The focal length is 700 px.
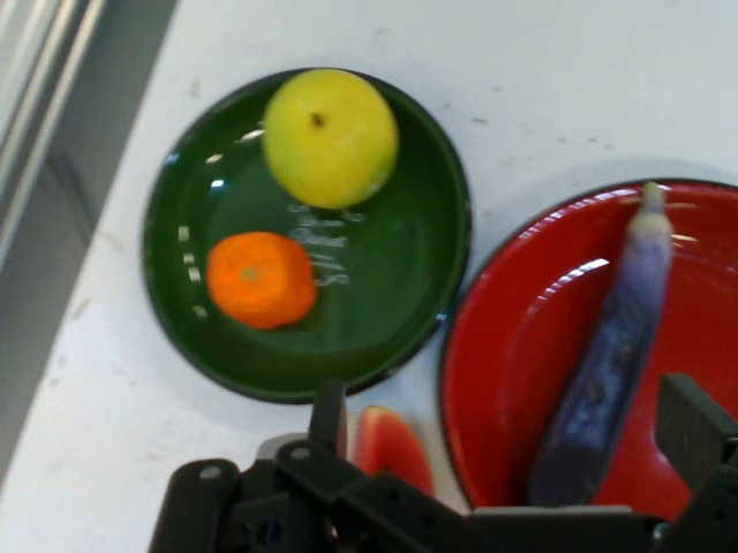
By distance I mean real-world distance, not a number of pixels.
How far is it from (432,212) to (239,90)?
15.9 cm

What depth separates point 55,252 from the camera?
0.746 metres

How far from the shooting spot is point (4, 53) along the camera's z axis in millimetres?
589

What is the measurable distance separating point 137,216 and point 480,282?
259 millimetres

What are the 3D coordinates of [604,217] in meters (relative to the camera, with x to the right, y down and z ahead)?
(0.137, -0.034, 0.410)

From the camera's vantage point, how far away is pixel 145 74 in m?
0.776

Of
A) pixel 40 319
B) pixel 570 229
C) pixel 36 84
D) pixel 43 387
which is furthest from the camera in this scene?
pixel 40 319

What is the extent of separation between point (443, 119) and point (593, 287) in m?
0.150

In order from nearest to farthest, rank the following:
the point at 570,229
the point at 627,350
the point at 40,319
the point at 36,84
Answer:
the point at 627,350
the point at 570,229
the point at 36,84
the point at 40,319

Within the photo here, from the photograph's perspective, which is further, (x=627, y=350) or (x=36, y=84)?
(x=36, y=84)

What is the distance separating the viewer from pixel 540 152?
453 mm

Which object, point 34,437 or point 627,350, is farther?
point 34,437

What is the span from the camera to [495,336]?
0.424 m

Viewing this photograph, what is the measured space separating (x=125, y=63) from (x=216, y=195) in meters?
0.332

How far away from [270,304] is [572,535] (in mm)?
333

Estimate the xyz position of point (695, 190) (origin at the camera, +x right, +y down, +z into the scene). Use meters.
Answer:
(0.181, -0.047, 0.390)

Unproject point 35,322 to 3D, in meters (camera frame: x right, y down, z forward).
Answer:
(-0.354, 0.049, 0.745)

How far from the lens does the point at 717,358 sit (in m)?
0.401

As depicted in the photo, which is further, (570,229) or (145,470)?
(145,470)

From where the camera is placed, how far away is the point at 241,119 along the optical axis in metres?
0.486

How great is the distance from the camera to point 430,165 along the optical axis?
1.464 feet

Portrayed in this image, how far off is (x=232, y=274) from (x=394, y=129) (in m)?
0.134

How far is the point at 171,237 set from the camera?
0.482 meters
